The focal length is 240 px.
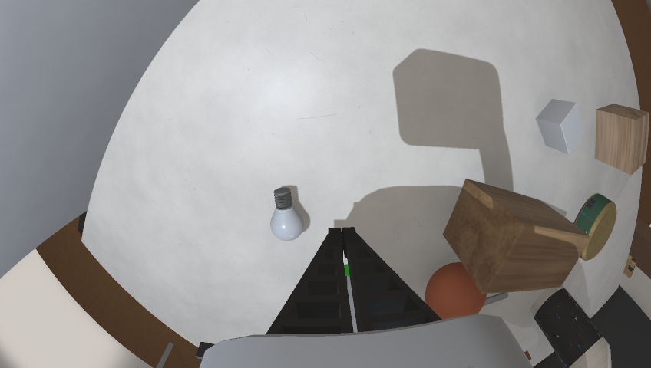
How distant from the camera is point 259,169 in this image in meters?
0.167

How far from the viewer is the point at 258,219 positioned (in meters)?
0.182

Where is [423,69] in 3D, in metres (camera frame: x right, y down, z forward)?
(0.065, -0.077, 0.138)

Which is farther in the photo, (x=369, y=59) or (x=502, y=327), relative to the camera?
(x=369, y=59)

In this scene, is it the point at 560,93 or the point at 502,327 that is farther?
the point at 560,93

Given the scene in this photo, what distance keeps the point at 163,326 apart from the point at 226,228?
262.7 centimetres

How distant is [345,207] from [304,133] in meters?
0.061

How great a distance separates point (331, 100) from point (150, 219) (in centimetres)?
19.8

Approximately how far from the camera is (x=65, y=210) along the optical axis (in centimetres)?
18.8

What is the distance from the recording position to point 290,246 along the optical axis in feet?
0.624

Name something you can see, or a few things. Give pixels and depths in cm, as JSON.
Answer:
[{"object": "bulb", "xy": [285, 216], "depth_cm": 15.7}, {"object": "cube", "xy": [560, 125], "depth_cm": 11.5}, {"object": "ball", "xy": [454, 292], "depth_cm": 15.3}, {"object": "can", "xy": [589, 220], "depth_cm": 15.4}, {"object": "block", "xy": [512, 240], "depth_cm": 10.2}]

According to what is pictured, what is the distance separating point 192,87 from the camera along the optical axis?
145mm

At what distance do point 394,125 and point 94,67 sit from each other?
246mm

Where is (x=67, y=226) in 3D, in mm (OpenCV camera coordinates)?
(-2604, 430, 1365)

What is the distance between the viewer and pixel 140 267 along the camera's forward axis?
0.704 ft

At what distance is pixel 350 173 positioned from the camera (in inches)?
6.55

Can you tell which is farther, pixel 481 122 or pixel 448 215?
pixel 448 215

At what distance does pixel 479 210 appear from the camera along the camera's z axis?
139 mm
